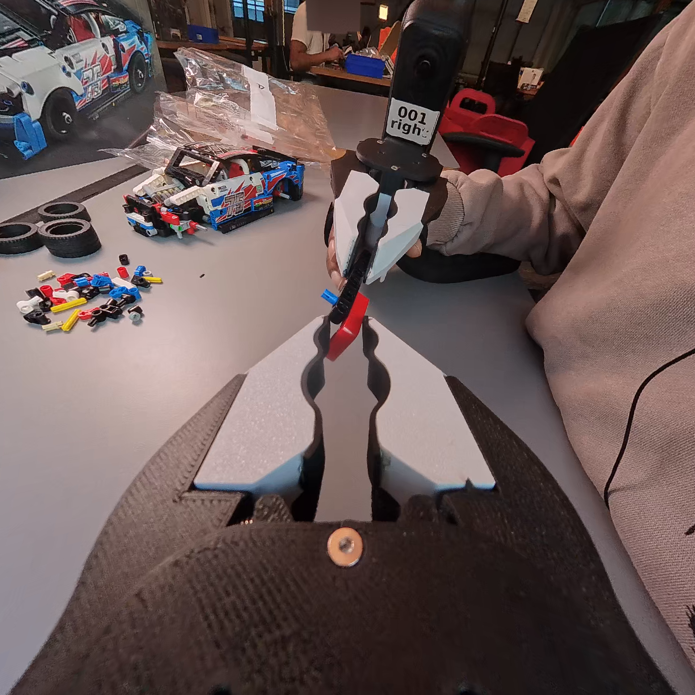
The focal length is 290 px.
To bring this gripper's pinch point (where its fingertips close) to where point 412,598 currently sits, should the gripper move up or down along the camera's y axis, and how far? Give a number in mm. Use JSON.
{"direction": "down", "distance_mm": 53}

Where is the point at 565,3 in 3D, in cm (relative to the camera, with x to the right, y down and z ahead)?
(294.8, -466.4, 394.8)

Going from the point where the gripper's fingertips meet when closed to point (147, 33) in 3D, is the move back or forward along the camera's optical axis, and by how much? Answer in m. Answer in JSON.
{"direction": "forward", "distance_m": 0.322}

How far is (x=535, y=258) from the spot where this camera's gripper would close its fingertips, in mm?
324

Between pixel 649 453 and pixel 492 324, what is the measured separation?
16.7 cm

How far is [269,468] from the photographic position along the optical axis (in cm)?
6.7

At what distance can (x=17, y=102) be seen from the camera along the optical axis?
1.243 feet

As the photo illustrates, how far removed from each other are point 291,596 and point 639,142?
0.345 meters

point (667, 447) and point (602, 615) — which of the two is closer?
point (602, 615)

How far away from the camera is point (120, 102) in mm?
479

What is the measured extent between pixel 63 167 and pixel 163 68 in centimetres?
26.2

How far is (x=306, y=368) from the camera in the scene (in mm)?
99

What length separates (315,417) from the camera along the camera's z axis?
3.17 inches

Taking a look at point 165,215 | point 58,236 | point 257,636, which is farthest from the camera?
point 165,215

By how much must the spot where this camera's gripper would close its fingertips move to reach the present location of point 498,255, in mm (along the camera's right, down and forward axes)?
(189, -101, 213)

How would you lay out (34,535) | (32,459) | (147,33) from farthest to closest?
(147,33) > (32,459) > (34,535)

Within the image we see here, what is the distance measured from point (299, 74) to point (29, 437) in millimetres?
3105

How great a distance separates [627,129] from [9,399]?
20.22 inches

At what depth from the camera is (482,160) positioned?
89.4 cm

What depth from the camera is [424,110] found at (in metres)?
0.226

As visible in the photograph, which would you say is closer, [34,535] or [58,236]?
[34,535]

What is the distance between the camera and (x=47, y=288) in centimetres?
25.0

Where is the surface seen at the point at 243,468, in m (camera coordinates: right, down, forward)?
(-0.024, 0.028, 0.067)

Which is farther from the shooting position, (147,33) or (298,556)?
(147,33)

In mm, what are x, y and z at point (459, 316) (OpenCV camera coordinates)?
(118, -33, 306)

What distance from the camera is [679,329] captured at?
0.156m

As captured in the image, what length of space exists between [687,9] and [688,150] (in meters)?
0.142
